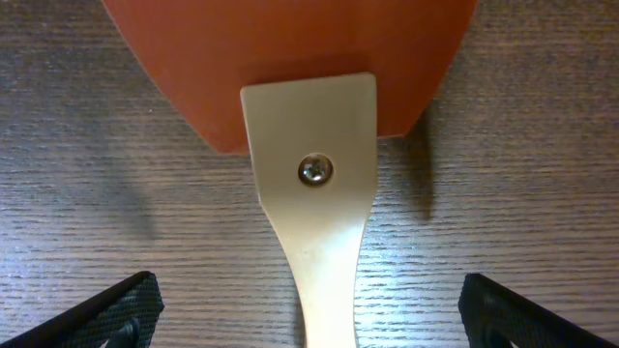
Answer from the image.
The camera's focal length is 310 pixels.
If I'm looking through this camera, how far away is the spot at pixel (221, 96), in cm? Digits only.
7.9

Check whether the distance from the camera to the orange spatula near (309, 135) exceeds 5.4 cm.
yes

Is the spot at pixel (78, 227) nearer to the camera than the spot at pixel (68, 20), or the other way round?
spot at pixel (68, 20)

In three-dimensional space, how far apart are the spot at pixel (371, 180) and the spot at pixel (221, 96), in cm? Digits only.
4.6

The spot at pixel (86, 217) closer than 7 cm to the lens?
no

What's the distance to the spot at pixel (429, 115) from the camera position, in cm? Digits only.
9.9

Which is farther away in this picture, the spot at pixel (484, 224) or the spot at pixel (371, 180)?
spot at pixel (484, 224)

